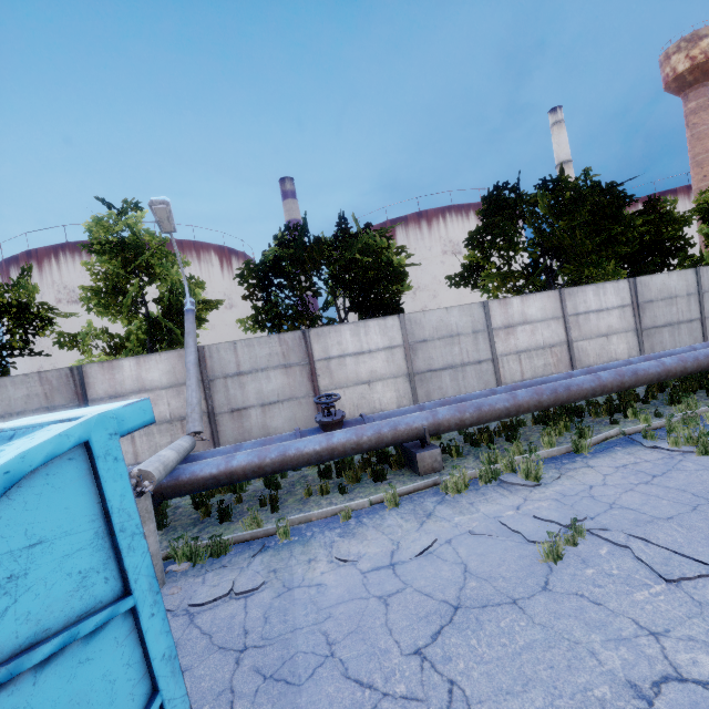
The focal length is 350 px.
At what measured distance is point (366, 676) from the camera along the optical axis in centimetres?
322

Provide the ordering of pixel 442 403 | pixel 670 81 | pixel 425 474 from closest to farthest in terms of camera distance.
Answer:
pixel 425 474 → pixel 442 403 → pixel 670 81

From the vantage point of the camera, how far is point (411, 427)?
760cm

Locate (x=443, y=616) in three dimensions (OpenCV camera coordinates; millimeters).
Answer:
(942, 2767, 3744)

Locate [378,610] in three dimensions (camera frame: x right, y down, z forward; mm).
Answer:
(268, 2881, 3982)

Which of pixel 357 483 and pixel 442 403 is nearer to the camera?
pixel 357 483

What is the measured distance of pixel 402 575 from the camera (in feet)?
14.8

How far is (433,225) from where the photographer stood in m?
78.9

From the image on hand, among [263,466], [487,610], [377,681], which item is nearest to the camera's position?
[377,681]

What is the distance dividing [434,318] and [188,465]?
7790 millimetres

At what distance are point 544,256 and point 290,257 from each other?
36.6 ft

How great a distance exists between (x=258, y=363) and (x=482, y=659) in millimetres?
8116

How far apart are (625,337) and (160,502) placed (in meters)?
14.9

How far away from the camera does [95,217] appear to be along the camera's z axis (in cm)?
1373

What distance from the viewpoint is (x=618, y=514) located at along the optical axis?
5.00m

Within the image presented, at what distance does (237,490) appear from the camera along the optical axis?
27.4 ft

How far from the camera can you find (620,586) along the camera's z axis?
373cm

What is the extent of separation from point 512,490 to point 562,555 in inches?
79.9

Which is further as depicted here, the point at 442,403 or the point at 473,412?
the point at 442,403

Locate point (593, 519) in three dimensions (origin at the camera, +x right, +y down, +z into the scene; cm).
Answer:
(337, 232, 501)

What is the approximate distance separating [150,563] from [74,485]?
2.35 feet

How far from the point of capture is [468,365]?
11.2 meters

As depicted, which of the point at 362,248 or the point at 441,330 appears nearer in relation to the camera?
the point at 441,330
